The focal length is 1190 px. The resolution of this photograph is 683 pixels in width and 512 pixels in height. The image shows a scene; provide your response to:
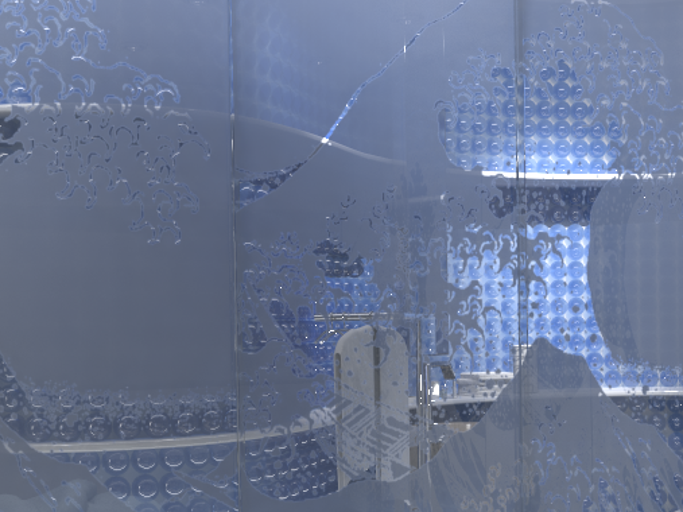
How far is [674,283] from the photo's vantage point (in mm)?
4477

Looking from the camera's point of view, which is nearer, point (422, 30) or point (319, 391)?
point (319, 391)

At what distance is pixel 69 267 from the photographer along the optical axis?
11.5 ft

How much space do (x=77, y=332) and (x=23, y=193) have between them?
1.40 ft

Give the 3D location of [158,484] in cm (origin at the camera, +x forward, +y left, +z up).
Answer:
(358, 56, -69)

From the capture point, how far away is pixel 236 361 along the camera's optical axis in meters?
3.69

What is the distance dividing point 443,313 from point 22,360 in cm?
141

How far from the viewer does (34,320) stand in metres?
3.44

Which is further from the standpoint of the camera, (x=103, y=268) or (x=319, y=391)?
(x=319, y=391)

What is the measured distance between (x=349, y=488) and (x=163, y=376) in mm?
727

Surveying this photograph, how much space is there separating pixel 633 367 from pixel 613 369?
0.10 metres

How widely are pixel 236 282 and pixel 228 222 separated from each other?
0.19 metres

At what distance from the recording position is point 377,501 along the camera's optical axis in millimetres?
3888

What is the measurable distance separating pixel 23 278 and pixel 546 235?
5.96 feet

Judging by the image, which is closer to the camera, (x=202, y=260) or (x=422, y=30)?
(x=202, y=260)

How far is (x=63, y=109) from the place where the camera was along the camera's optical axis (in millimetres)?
3525

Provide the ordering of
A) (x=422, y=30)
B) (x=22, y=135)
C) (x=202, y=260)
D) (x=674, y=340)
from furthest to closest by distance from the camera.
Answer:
(x=674, y=340) > (x=422, y=30) > (x=202, y=260) > (x=22, y=135)

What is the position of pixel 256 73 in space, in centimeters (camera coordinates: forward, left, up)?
(378, 26, 57)

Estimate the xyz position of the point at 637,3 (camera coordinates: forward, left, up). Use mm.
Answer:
(4464, -1083, 918)

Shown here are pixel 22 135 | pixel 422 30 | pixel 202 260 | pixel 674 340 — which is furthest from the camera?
pixel 674 340

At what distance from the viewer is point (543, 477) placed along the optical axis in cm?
416

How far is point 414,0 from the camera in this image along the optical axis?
4.06 meters

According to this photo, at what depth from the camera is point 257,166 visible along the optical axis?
12.4 ft
